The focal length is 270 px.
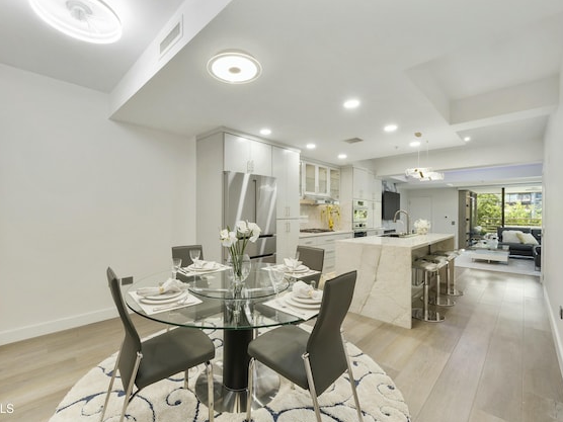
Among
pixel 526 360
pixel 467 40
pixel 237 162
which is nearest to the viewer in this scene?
pixel 467 40

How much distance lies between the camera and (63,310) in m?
2.79

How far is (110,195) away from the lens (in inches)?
124

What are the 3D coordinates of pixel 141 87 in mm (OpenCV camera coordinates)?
(-1293, -1133, 2372)

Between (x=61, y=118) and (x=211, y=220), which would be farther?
(x=211, y=220)

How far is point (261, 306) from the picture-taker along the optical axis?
1651 millimetres

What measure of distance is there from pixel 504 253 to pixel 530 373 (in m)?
5.94

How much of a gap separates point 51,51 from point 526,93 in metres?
4.73

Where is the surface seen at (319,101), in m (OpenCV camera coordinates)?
(0.39, -1.14, 2.82)

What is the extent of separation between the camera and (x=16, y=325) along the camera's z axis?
251 centimetres

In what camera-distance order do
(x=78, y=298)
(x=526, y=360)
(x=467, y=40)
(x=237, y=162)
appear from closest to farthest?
(x=467, y=40), (x=526, y=360), (x=78, y=298), (x=237, y=162)

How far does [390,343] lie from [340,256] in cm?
124

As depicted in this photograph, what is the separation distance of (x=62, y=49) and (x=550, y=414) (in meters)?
4.55

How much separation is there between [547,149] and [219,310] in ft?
15.9

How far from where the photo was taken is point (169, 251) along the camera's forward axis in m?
3.68

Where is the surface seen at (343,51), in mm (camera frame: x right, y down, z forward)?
(439, -1149, 1948)

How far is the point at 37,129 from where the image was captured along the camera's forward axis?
8.59 ft

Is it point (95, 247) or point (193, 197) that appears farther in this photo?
point (193, 197)

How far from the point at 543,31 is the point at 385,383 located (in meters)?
2.93

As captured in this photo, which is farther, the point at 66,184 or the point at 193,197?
the point at 193,197

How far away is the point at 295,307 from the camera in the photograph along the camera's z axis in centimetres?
158

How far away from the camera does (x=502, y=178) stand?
7.02 m

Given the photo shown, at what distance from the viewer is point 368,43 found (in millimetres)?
1870
